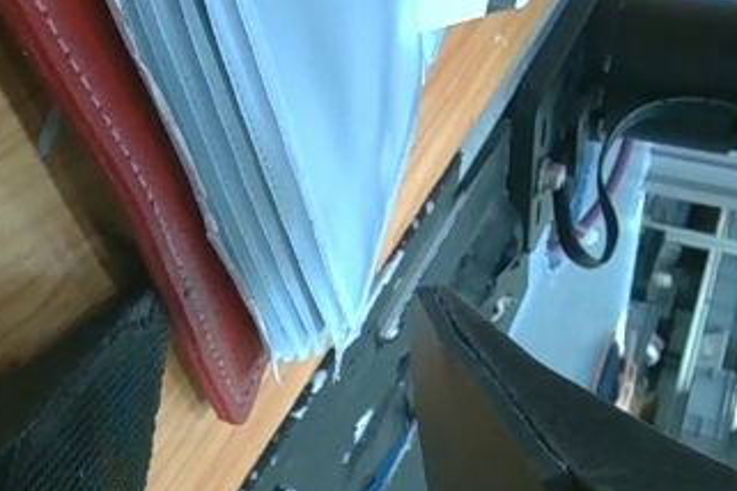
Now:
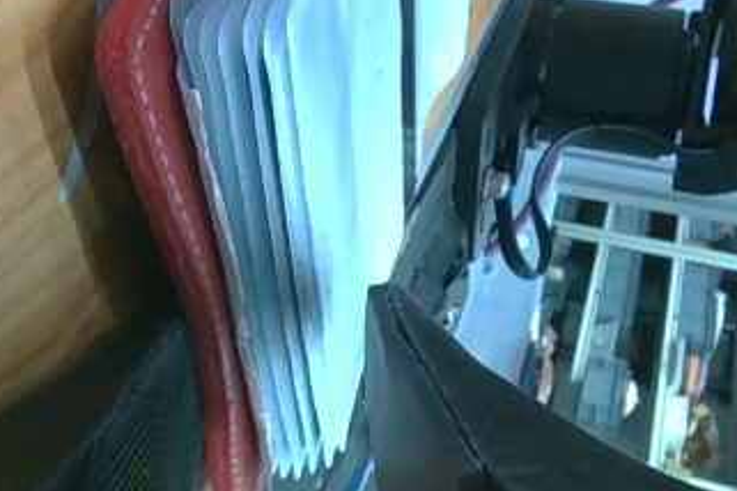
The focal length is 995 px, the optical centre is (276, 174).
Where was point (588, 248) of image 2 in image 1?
[699, 255]
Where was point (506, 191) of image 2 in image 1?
[562, 182]
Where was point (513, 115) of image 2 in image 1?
[573, 106]
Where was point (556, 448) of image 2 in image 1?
on the gripper
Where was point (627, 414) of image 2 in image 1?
[736, 427]
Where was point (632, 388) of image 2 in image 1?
out of view
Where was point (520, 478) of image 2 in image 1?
on the gripper
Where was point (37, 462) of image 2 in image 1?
on the gripper
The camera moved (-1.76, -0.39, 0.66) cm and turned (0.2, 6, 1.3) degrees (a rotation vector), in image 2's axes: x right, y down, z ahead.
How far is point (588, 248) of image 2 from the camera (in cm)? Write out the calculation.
Match in image 1: (699, 255)
Lens distortion: small
With the camera's turn undone = (699, 255) rotated by (-0.2, -6, -1.3) degrees = (583, 247)
Disparity in x = 583 − 588 = -5 px, too small to triangulate
Estimated depth ≈ 526.5 cm
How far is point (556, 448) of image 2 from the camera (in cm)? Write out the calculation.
Match in image 1: it moves with the camera, so can't triangulate
Estimated depth ≈ 8.5 cm
